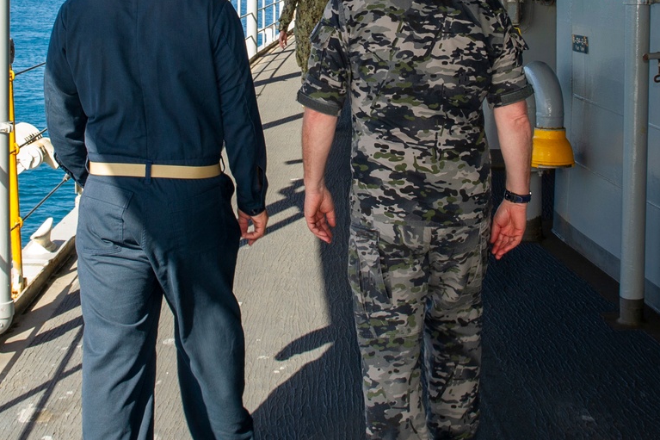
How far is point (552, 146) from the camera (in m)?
4.76
